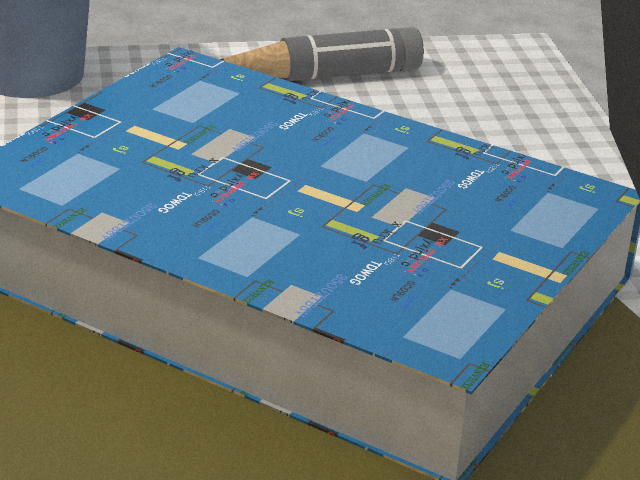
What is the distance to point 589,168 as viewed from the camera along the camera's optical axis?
0.580 meters

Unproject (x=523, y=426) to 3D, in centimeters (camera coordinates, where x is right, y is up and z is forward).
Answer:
(6.1, -5.6, 43.9)

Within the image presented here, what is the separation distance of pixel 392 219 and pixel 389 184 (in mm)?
23

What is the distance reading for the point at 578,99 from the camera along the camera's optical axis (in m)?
0.633

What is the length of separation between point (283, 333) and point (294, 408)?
0.026 metres

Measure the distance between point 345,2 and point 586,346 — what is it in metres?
2.519

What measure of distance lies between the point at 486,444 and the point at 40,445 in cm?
13.0

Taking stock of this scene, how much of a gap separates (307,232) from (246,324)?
0.143ft

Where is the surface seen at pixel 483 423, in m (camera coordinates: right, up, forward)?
(0.047, -0.053, 0.421)

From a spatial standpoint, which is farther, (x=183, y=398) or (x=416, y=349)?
(x=183, y=398)

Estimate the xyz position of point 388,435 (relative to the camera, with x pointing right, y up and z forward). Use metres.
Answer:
(0.020, -0.057, 0.421)

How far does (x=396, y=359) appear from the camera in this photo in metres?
0.406

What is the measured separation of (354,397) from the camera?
0.422 meters

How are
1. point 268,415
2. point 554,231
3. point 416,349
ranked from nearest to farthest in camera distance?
point 416,349 < point 268,415 < point 554,231

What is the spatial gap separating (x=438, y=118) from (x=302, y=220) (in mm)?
161

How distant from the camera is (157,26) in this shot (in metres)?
2.797

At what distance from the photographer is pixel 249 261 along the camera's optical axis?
0.445m

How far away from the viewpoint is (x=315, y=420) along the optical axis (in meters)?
0.434

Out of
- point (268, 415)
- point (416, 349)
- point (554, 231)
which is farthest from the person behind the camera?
point (554, 231)

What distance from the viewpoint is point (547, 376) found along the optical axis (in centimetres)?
45.9

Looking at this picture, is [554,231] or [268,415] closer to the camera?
[268,415]

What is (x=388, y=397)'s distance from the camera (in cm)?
41.4

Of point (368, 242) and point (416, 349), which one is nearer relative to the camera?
point (416, 349)
